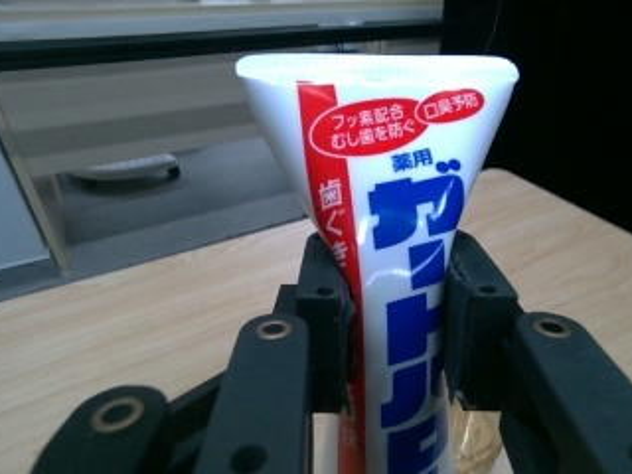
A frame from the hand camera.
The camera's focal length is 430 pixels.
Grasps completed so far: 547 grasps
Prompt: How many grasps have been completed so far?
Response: So far, 547 grasps have been completed.

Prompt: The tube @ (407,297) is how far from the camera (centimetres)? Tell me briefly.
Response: Maybe 8.4cm.

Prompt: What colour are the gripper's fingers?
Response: Black

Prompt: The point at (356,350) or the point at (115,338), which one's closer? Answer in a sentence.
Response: The nearer one is the point at (356,350).

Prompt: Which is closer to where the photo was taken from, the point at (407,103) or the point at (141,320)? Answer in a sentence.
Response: The closer one is the point at (407,103).

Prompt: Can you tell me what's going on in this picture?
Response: A robotic-looking gripper is holding a tube with Japanese writing on it above a light wooden table.

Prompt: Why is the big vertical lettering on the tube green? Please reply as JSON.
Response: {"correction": "The big vertical lettering on the tube is blue, not green."}

